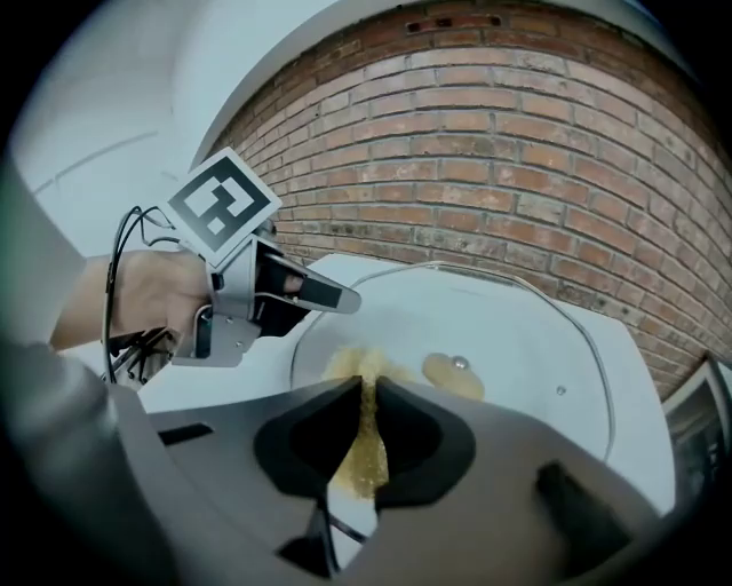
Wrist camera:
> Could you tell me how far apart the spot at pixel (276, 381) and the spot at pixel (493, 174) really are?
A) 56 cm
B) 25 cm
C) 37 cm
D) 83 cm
A
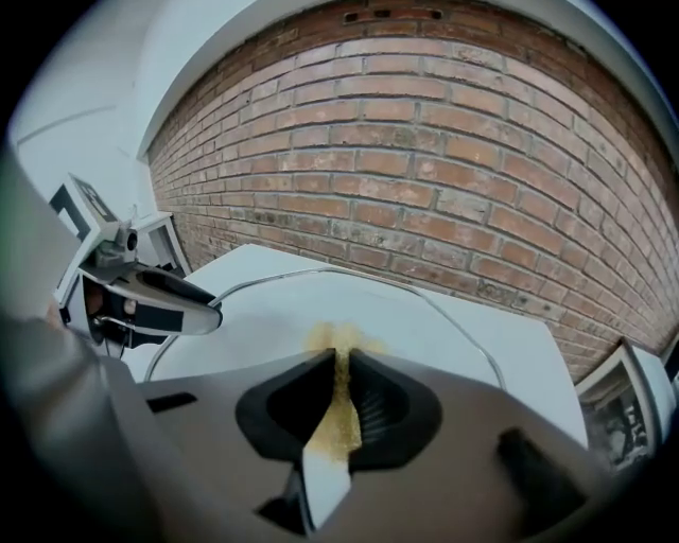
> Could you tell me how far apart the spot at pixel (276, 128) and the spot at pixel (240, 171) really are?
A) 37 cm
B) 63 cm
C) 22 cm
C
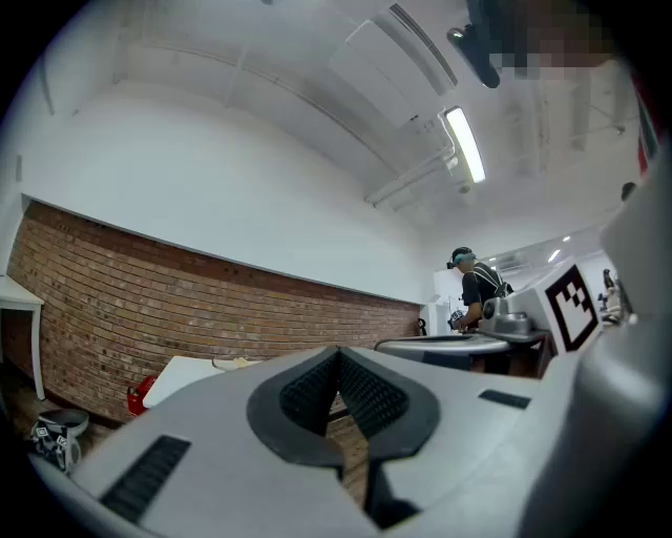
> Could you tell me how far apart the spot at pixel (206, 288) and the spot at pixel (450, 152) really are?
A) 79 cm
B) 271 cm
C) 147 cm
B
